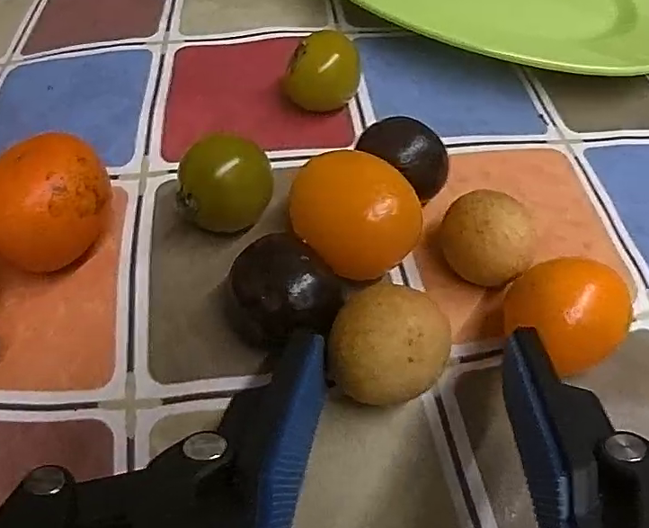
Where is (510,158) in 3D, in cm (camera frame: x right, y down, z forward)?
(6.5, -3.7, 18.6)

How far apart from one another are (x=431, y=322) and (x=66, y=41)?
204 mm

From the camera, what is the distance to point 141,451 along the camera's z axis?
124mm

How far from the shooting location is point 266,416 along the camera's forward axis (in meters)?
0.09

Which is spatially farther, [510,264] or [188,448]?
[510,264]

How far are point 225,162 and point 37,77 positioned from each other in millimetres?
122

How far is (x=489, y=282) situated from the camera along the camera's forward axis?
0.15 metres

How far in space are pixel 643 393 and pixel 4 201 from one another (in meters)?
0.18

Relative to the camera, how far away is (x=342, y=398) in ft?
0.44

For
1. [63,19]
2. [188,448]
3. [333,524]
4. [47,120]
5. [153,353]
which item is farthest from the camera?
[63,19]

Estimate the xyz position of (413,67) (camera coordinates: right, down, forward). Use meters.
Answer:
(0.035, -0.080, 0.214)

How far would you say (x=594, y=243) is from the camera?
16.5 cm

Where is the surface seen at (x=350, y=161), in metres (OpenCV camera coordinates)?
(0.007, -0.027, 0.144)

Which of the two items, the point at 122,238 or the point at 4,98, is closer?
the point at 122,238

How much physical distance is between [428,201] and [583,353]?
0.226ft

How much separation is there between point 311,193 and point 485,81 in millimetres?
114

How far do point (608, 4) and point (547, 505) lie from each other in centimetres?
28.9

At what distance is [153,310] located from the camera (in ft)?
0.48

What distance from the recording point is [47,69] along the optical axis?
20.6cm

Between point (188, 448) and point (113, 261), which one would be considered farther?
point (113, 261)

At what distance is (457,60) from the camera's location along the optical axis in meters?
0.22

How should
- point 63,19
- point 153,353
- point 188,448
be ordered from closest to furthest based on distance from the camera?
point 188,448
point 153,353
point 63,19

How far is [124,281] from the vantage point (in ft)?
0.50
